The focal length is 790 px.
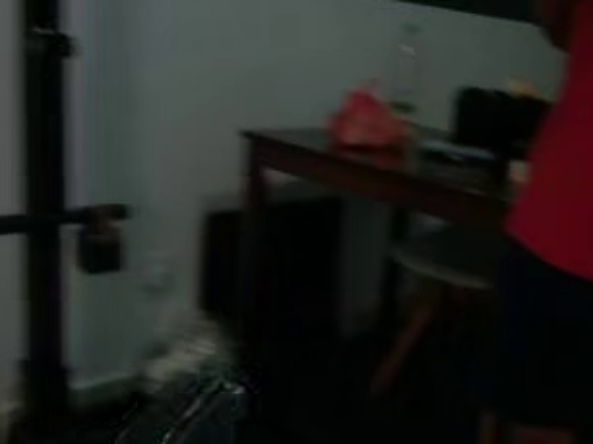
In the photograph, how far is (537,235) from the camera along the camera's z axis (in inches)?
34.61

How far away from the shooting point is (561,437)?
93.5 cm

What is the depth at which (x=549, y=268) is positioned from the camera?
34.28 inches

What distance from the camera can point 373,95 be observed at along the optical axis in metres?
1.660

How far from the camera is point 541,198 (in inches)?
34.83

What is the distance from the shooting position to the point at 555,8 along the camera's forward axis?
0.920 m
